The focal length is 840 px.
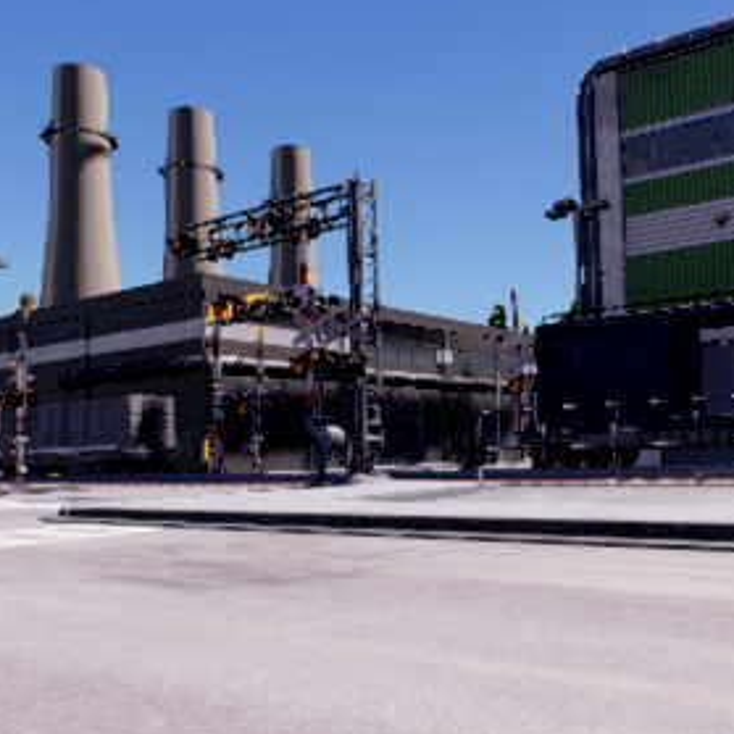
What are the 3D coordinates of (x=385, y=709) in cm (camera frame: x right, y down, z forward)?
(10, 162, 390)

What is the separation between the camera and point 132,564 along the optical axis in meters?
10.0

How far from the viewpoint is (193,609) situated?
22.5 ft

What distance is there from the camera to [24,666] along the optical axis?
5171 millimetres

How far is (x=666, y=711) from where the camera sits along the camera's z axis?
3.59 meters

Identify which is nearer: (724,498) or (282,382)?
(724,498)

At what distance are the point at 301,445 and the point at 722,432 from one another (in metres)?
31.8

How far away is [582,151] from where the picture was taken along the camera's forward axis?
109ft

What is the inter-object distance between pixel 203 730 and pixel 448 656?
1608mm

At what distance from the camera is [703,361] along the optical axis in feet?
94.5

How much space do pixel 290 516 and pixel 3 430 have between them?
41.6m

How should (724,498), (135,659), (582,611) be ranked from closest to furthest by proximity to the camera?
(135,659), (582,611), (724,498)

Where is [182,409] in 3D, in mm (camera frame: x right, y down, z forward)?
(-9859, 2484, 47781)

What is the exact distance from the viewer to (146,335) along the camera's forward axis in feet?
165

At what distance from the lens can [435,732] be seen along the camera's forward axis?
3517 mm

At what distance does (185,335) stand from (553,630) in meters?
44.1

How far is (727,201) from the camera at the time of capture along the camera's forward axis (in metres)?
28.4

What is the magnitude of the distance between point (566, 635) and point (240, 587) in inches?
142

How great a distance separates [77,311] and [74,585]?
4876 centimetres

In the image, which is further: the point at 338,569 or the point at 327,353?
the point at 327,353

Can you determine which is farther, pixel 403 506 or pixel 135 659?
pixel 403 506

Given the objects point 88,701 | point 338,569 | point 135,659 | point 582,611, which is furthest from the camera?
point 338,569

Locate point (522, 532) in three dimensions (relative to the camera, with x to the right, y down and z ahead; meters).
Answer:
(2.10, 2.22, 10.89)
